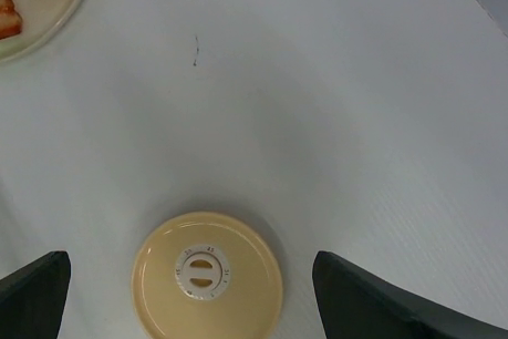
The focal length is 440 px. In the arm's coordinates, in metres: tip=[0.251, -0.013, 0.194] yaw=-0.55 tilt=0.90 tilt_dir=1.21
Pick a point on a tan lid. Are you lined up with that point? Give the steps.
Tan lid: pixel (206, 278)
Going straight down, the gripper lands at: (248, 233)
Gap right in the picture: about -0.032 m
Gap up in the picture: about -0.034 m
Picture right, in the arm's axes = (cos(yaw), sin(yaw)) = (cos(-0.55), sin(-0.55)) = (0.853, -0.523)
Picture up, in the arm's axes = (-sin(yaw), cos(yaw)) = (0.523, 0.853)
Move = gap right * picture right + gap up * picture up = -0.032 * (0.853, -0.523) + (-0.034) * (0.523, 0.853) = (-0.045, -0.012) m
Target = tip + move = (0.251, -0.013) + (-0.045, -0.012) = (0.206, -0.025) m
Distance to move = sqrt((-0.045)^2 + (-0.012)^2) = 0.047 m
Lined up (within 0.02 m)? 0.047 >= 0.02, so no
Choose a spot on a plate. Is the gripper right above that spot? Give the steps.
Plate: pixel (47, 7)
Going straight down, the gripper lands at: (248, 233)
Gap right in the picture: about -0.159 m
Gap up in the picture: about 0.182 m
Picture right, in the arm's axes = (cos(yaw), sin(yaw)) = (cos(-0.55), sin(-0.55)) = (0.853, -0.523)
Picture up, in the arm's axes = (-sin(yaw), cos(yaw)) = (0.523, 0.853)
Move = gap right * picture right + gap up * picture up = -0.159 * (0.853, -0.523) + 0.182 * (0.523, 0.853) = (-0.040, 0.238) m
Target = tip + move = (0.251, -0.013) + (-0.040, 0.238) = (0.211, 0.225) m
Distance to move = sqrt((-0.040)^2 + 0.238^2) = 0.241 m
Lined up (within 0.02 m)? 0.241 >= 0.02, so no
